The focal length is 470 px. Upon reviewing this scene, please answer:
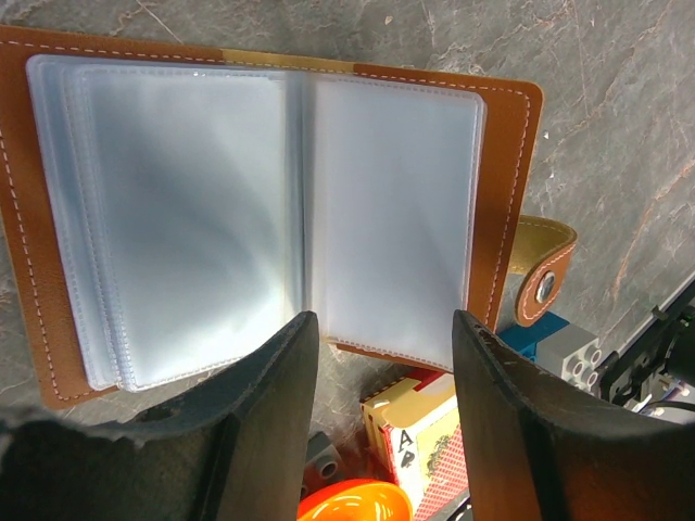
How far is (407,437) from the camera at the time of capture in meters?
0.221

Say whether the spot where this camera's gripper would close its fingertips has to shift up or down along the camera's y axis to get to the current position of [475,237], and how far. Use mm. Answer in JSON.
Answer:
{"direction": "up", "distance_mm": 26}

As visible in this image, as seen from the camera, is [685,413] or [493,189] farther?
[685,413]

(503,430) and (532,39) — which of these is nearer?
(503,430)

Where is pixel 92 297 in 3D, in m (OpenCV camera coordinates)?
(-0.071, 0.011, 0.138)

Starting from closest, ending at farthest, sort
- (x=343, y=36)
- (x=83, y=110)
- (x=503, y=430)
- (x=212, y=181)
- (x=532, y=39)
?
(x=503, y=430), (x=83, y=110), (x=212, y=181), (x=343, y=36), (x=532, y=39)

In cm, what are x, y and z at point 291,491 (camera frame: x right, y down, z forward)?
(-1.2, 5.2, 10.7)

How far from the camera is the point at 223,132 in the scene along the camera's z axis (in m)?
0.134

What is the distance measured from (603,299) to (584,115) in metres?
0.147

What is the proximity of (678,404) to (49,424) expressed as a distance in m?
0.516

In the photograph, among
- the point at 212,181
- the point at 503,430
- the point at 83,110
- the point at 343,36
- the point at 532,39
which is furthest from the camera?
the point at 532,39

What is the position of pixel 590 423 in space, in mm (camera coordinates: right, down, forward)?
(33, 22, 61)

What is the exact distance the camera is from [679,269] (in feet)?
1.245

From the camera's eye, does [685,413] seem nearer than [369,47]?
No

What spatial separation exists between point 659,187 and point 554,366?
0.540 ft

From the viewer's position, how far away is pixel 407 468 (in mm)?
230

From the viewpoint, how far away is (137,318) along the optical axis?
14.3 cm

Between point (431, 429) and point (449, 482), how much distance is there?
53mm

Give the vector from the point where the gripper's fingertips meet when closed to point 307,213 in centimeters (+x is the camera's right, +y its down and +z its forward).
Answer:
(-2.4, -3.5, 0.8)

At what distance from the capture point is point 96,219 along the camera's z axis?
127 mm

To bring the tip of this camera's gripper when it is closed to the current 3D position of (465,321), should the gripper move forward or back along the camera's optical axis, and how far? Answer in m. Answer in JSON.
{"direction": "back", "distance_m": 0.023}

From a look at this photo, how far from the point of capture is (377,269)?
0.503 ft

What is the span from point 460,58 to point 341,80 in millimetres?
73

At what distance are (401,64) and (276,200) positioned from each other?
0.071 m

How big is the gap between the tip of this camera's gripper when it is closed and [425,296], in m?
0.015

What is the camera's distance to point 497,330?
26.3 cm

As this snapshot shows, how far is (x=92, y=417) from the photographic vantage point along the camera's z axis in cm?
16.2
